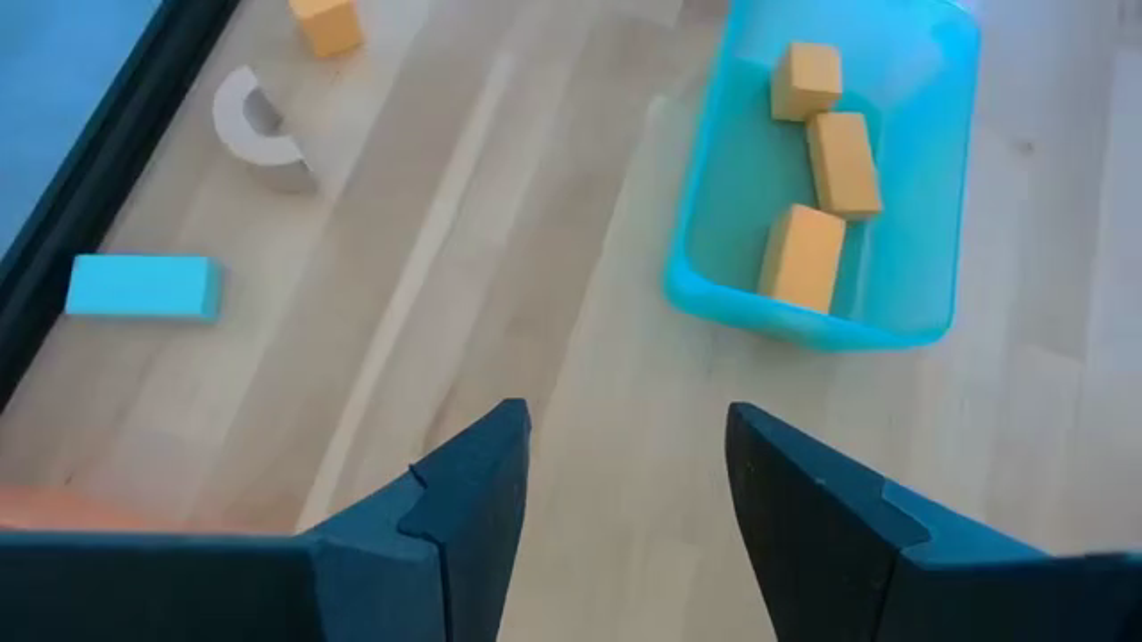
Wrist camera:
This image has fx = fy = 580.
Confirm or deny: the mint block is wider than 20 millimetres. yes
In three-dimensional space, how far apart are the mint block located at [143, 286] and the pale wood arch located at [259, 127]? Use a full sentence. Taking depth into account, the mint block and the pale wood arch are 98 millimetres apart.
